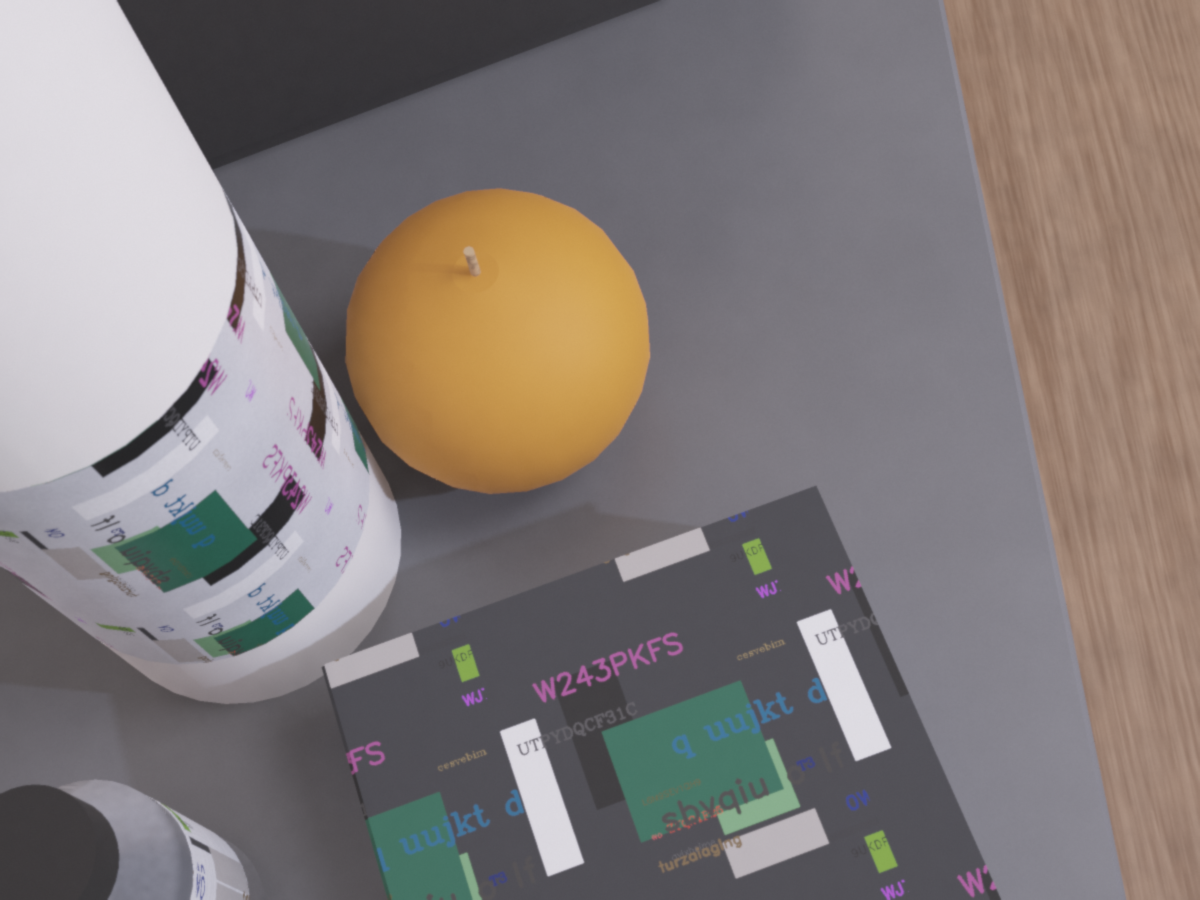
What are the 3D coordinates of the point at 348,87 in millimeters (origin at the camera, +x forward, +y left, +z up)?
(489, 78, 112)

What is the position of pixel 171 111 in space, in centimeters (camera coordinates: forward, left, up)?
(27.8, 7.5, 5.9)

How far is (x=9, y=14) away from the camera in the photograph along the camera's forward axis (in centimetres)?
22.4

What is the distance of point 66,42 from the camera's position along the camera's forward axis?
0.760 feet

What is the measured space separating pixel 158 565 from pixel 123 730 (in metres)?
0.12

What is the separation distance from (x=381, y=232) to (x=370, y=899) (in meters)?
0.20

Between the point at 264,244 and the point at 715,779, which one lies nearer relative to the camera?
the point at 715,779

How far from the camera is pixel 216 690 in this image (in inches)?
16.54

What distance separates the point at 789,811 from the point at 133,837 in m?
0.15

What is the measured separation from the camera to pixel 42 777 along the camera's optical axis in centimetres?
42.9

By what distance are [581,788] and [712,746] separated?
33mm

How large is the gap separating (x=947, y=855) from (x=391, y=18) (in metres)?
0.28

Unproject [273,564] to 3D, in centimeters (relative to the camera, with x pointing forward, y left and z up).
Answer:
(36.7, 7.6, -2.7)

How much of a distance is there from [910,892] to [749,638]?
0.07 metres

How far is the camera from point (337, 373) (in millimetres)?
471

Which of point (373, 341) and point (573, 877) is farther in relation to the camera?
point (373, 341)

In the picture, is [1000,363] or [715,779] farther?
[1000,363]

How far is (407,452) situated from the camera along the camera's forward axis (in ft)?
1.35

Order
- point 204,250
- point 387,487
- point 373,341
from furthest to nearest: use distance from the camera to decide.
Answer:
1. point 387,487
2. point 373,341
3. point 204,250

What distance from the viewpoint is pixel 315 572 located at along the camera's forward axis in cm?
38.7

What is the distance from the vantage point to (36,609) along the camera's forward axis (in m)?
0.45

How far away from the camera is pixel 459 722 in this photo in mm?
388

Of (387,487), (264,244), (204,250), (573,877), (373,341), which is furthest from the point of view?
(264,244)
